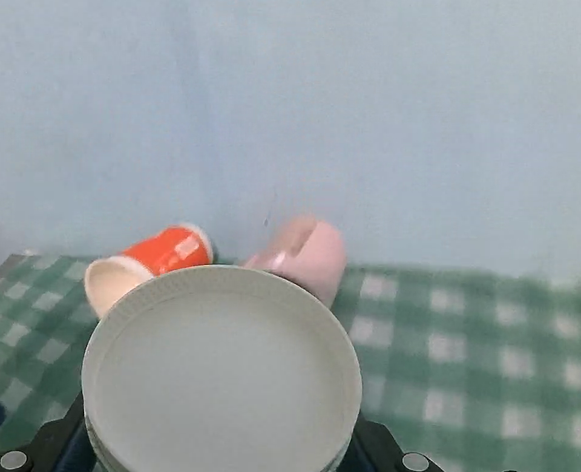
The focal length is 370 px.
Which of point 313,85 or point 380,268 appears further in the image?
point 380,268

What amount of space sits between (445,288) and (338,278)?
0.119 m

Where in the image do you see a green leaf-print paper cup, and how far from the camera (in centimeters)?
(223, 416), 7.2 centimeters

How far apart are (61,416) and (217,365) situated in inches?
9.85

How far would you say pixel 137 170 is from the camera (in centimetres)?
36.7

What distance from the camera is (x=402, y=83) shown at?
278 millimetres

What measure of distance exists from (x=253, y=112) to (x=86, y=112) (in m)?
0.179

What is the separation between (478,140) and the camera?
0.287 meters

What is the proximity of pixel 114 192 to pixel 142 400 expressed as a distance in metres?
0.366

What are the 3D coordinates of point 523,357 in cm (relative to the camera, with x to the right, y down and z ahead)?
(20.8, 9.2, 26.8)

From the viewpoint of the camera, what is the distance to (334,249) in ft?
1.036

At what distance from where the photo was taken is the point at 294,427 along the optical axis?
0.073 meters

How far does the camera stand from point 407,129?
299mm

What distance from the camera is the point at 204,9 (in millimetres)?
269

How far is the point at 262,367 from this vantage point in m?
0.083

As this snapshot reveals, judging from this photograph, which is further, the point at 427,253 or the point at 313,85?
the point at 427,253

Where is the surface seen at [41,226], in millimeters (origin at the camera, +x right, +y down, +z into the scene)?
(-341, -25, 438)

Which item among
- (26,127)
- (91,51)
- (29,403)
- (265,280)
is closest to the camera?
(265,280)
